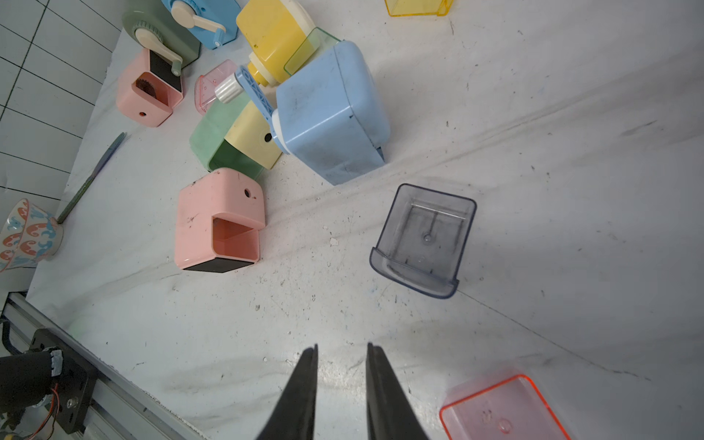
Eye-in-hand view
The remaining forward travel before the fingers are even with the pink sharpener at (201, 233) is 117mm.
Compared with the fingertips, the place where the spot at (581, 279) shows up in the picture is higher.
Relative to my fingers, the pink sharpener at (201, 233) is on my left.
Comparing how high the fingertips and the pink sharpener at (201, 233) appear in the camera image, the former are lower.
